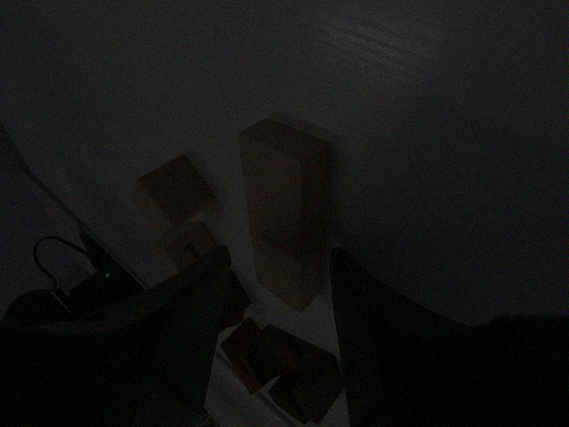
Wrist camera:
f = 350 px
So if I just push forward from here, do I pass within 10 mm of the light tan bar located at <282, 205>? No.
